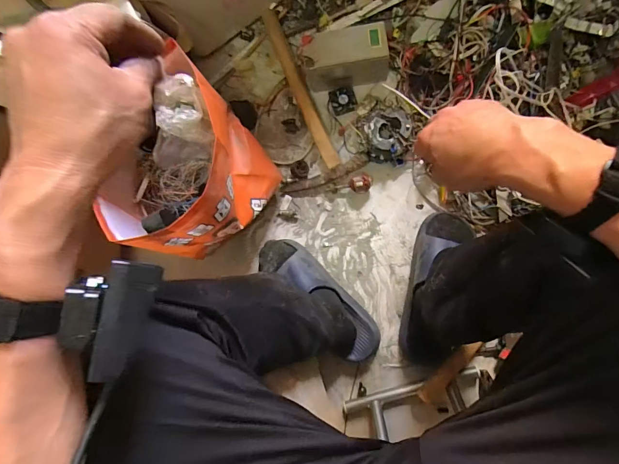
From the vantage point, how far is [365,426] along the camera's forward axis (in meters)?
0.693

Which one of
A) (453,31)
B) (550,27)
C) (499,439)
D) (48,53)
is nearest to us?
(48,53)

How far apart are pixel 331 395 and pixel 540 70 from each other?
0.721 meters

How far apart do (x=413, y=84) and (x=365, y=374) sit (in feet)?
1.849

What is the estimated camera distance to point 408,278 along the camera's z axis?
2.202 feet

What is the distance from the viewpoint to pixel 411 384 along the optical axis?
653mm

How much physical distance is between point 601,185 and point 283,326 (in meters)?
0.400

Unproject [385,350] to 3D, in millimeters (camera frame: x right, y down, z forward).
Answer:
(148, 226, 685)

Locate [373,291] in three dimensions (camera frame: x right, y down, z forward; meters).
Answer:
(0.126, 0.116, 0.692)

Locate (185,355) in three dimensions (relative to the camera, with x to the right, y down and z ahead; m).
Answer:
(-0.105, 0.107, 0.327)

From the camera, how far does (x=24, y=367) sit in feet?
0.691

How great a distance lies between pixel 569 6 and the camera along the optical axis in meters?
0.592

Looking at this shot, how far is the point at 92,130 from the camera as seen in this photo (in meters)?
0.222

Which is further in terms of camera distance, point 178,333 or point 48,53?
point 178,333

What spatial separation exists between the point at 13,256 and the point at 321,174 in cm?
54.9

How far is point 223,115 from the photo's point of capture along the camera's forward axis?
576 millimetres

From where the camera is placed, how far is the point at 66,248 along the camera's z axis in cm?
22.4

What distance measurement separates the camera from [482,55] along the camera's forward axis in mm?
633

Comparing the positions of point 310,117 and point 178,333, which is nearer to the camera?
point 178,333

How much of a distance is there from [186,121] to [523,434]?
557 millimetres

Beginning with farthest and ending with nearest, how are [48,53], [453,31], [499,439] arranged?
[453,31], [499,439], [48,53]

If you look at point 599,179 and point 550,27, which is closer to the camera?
point 599,179

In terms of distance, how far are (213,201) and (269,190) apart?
0.154 meters
